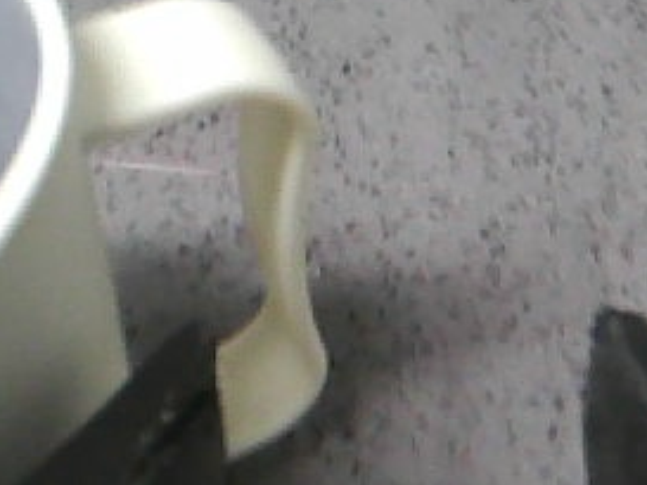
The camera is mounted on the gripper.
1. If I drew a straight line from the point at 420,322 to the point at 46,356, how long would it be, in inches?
4.1 inches
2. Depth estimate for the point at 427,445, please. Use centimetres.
19.4 centimetres
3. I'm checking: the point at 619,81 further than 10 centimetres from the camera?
yes
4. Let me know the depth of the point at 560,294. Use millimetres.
211 millimetres
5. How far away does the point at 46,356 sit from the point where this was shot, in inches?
4.5 inches
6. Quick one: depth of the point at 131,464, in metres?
0.089 metres
